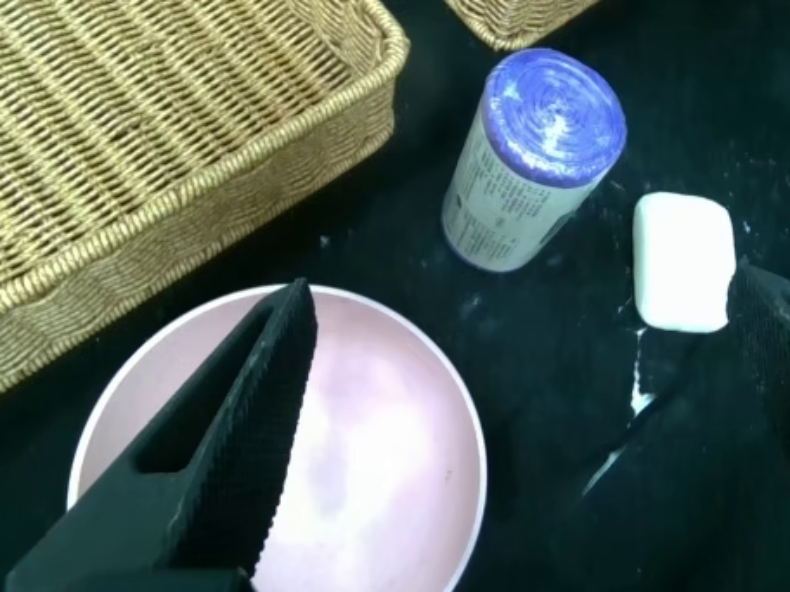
the white soap bar broader than 11 centimetres
True or false?
=> false
the purple-topped roll at <546, 137> broader than 3.3 centimetres
True or false?
=> true
longest dimension the purple-topped roll at <546, 137>
=> ~11.6 centimetres
What's farther from the viewpoint: the purple-topped roll at <546, 137> or the white soap bar?
=> the white soap bar
